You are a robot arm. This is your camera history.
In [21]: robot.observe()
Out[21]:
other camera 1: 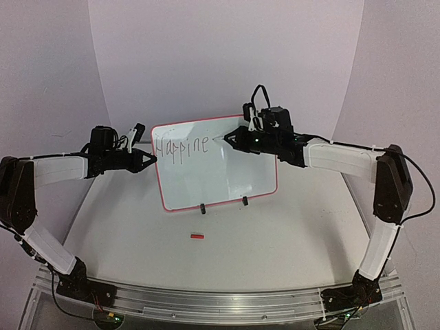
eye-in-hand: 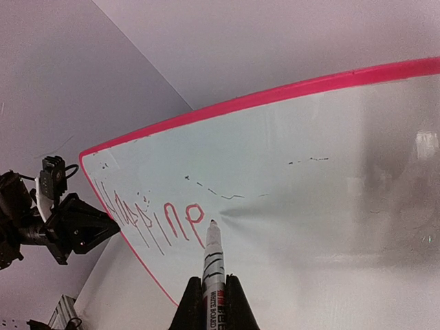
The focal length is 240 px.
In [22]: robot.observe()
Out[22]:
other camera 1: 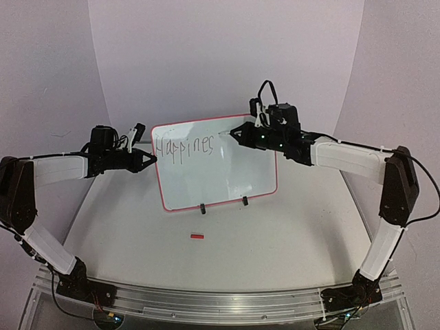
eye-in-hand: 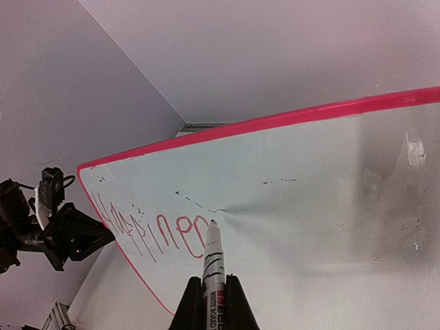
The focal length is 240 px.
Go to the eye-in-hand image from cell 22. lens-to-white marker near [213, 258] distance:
4in
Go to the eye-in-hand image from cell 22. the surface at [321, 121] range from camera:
4in
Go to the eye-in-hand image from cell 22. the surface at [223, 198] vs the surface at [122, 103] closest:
The surface at [223, 198]
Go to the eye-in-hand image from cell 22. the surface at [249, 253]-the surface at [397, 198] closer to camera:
The surface at [397, 198]
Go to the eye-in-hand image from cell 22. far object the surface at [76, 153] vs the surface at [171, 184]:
The surface at [76, 153]
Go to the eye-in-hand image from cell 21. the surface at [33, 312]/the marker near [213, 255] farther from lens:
The surface at [33, 312]
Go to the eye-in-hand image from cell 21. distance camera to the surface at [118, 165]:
8in
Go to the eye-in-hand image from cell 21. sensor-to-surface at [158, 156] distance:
6in
